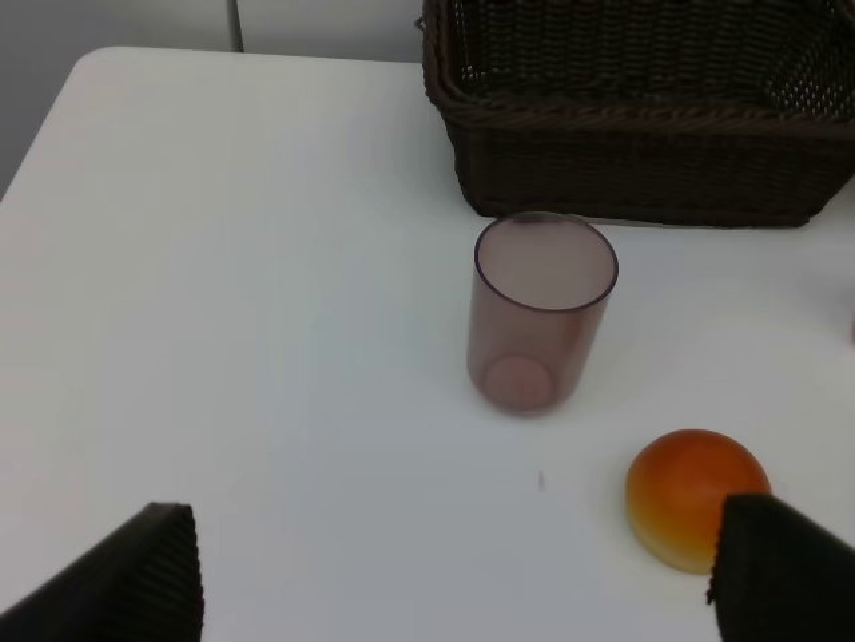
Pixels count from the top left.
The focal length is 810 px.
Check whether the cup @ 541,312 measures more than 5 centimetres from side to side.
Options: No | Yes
Yes
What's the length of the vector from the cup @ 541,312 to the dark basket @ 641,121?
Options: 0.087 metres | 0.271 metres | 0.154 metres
0.154 metres
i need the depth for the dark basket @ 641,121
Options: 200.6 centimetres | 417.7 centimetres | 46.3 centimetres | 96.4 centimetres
46.3 centimetres
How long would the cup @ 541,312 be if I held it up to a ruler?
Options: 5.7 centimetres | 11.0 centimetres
11.0 centimetres
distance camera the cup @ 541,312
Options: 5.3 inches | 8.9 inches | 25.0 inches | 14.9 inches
14.9 inches
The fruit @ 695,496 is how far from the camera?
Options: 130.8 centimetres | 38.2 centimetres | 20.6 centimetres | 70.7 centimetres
38.2 centimetres
